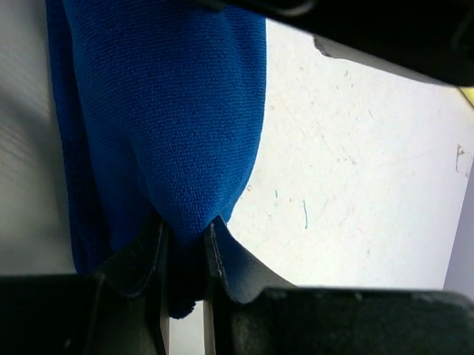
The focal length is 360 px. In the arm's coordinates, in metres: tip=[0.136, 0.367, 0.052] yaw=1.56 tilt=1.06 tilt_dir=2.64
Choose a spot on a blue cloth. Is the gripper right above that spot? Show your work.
Blue cloth: pixel (160, 74)
Where the gripper would land: (134, 209)
Gap right in the image ≈ -0.029 m, ignoring height (the point only appears right of the landing spot because of the viewpoint)
Gap up in the image ≈ 0.049 m
Image right, in the arm's axes = (cos(yaw), sin(yaw)) = (cos(1.56), sin(1.56)) = (0.011, 1.000)
Image up, in the arm's axes = (-sin(yaw), cos(yaw)) = (-1.000, 0.011)
Move = gap right × image right + gap up × image up = -0.029 × (0.011, 1.000) + 0.049 × (-1.000, 0.011) = (-0.049, -0.028) m
Goal = tip + move = (0.136, 0.367) + (-0.049, -0.028) = (0.087, 0.339) m
Length of the move = √((-0.049)² + (-0.028)²) = 0.056 m
Lined up (within 0.02 m)? 0.056 ≥ 0.02, so no
